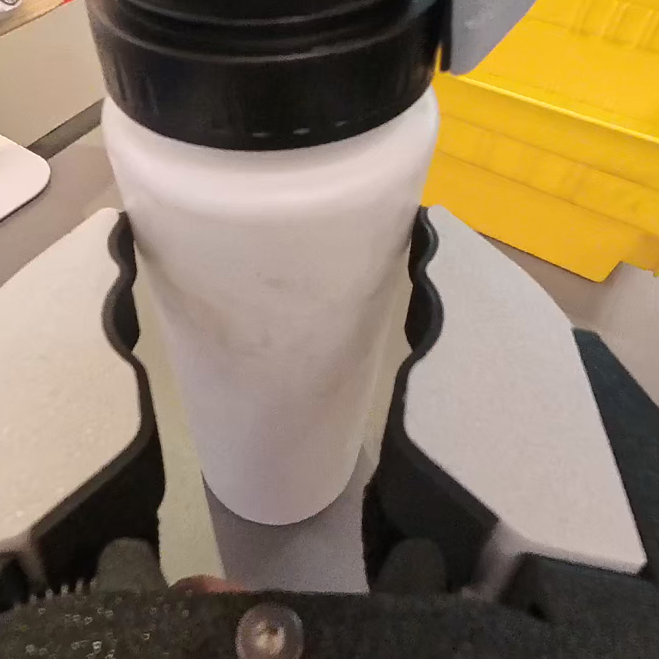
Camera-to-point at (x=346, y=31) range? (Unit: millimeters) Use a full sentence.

Along the camera's viewing axis, the point at (x=346, y=31) is 76 mm out.

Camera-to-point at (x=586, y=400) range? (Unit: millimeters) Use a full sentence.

Along the camera's viewing axis, the point at (x=586, y=400) is 83 mm out.

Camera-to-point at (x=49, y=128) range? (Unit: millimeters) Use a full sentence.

Along the camera's viewing axis, the point at (x=49, y=128) is 380 mm out.

